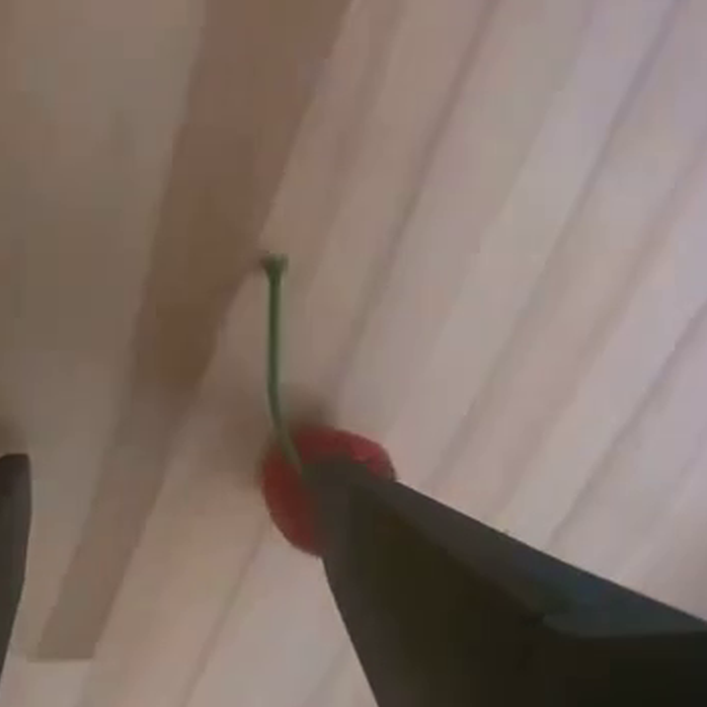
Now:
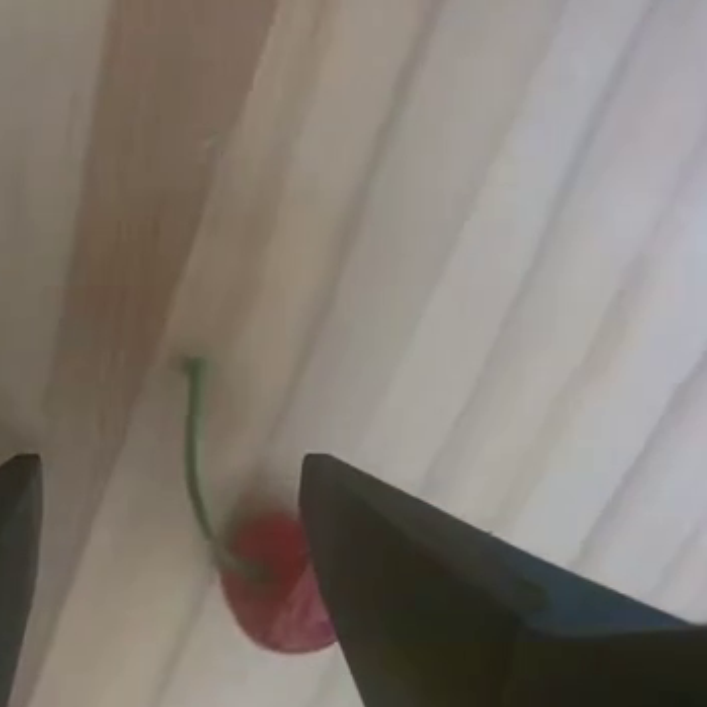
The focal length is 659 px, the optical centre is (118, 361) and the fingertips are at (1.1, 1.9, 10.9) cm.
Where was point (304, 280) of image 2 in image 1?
[382, 201]
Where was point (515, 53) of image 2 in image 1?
out of view
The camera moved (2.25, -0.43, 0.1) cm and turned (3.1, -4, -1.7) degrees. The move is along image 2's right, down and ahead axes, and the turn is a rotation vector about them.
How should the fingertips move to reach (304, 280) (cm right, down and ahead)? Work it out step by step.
In image 1: (382, 201)
Lens distortion: small
Corrected for the turn = (382, 201) rotated by (-3.1, 4, 1.7) degrees = (438, 243)
Disparity in x = 438 − 304 = 134 px
Pixels from centre = 438 − 118 = 320 px
Depth = (focal length × move right − pixels from centre × move ahead) ÷ disparity = (659 × 2.25 − 320 × 0.1) ÷ 134 = (1482.75 − 32) ÷ 134 = 1450.75 ÷ 134 = 10.8 cm
Right of the camera = (x − centre x) × depth ÷ focal length = (304 − 118) × 10.8 ÷ 659 = 3.0 cm
Down from the camera = (y − centre y) × depth ÷ focal length = (280 − 361) × 10.8 ÷ 659 = -1.3 cm
Offset = (right, down, depth) − fingertips = (3.0, -1.3, 10.8) − (1.1, 1.9, 10.9) = (1.9, -3.2, -0.1) cm
If I closed now, would that point be between the fingertips? no
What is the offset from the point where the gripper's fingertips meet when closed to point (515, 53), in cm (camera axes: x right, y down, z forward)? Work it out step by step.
In image 1: out of view, so can't triangulate
Estimated depth ≈ 10.5 cm
Right of the camera = (x − centre x) × depth ÷ focal length = (515 − 118) × 10.5 ÷ 659 = 6.3 cm
Down from the camera = (y − centre y) × depth ÷ focal length = (53 − 361) × 10.5 ÷ 659 = -4.9 cm
Offset = (right, down, depth) − fingertips = (6.3, -4.9, 10.5) − (1.1, 1.9, 10.9) = (5.2, -6.8, -0.4) cm
If I closed now, would that point be between the fingertips? no
